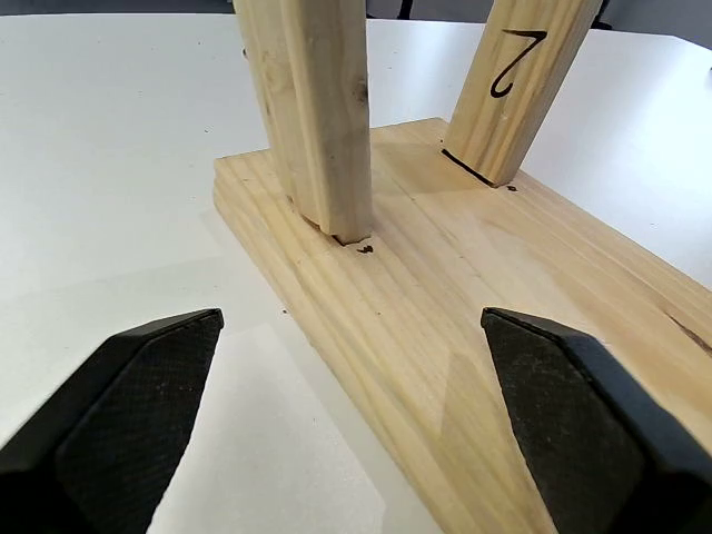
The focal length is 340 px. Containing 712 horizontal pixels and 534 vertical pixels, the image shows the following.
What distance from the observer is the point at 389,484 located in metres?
0.10

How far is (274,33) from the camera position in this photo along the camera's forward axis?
0.10 m

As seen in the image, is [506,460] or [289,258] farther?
[289,258]

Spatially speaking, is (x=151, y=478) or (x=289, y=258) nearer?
(x=151, y=478)

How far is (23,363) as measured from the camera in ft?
0.34

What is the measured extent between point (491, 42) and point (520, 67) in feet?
0.07

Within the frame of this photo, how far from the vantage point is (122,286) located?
0.420 ft

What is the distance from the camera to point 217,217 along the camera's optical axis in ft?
0.53

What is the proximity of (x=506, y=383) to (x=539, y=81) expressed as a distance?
0.15 metres

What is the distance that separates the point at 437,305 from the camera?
0.390 feet

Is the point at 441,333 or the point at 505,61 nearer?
the point at 441,333

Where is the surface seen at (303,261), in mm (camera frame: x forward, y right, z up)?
(132, -21, 12)

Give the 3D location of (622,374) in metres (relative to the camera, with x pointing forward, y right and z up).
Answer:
(0.060, 0.047, -0.015)

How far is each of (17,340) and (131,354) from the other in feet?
0.27

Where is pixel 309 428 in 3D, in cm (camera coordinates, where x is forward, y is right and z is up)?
(10.7, -1.5, -4.3)

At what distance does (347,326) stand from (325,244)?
0.04m

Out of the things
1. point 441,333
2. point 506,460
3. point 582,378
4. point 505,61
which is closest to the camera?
point 582,378

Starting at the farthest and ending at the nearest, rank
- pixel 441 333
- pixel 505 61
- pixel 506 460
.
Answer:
pixel 505 61 → pixel 441 333 → pixel 506 460

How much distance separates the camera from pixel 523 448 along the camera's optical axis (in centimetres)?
7.8

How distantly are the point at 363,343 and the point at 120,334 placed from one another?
6.3cm

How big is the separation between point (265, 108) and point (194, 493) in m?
0.12

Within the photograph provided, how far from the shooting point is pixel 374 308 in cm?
11.3

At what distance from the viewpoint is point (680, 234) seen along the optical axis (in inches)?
8.78
